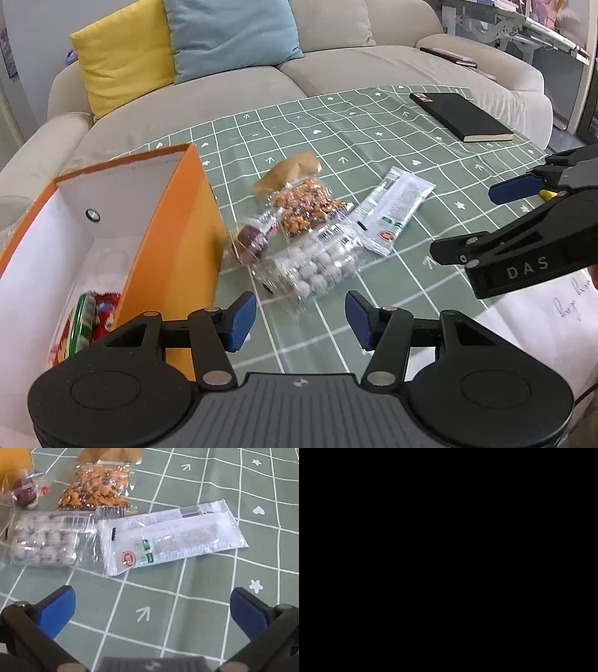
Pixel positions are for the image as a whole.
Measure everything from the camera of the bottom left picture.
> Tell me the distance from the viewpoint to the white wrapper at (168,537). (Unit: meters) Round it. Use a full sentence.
In this image, the depth of the white wrapper at (168,537) is roughly 0.26 m.
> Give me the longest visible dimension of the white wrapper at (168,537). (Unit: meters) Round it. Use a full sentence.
In the real world, the longest dimension of the white wrapper at (168,537) is about 0.14 m.
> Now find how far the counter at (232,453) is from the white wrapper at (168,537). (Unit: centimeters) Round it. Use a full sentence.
The distance of the white wrapper at (168,537) from the counter at (232,453) is about 18 cm.
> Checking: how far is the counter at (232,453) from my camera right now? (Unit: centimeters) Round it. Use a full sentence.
The distance between the lens and the counter at (232,453) is 37 cm.
